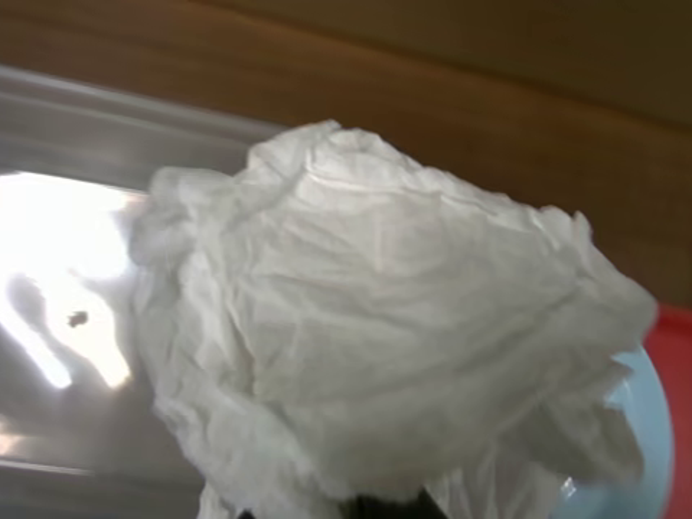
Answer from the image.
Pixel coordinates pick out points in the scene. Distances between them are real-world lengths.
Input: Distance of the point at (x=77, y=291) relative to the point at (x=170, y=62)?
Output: 15.5 cm.
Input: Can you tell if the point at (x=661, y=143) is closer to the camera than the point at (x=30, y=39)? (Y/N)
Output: N.
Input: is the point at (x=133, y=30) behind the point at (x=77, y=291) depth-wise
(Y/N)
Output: Y.
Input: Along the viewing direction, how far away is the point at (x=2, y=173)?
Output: 27.1 cm.
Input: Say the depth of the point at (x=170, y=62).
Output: 30.1 cm.
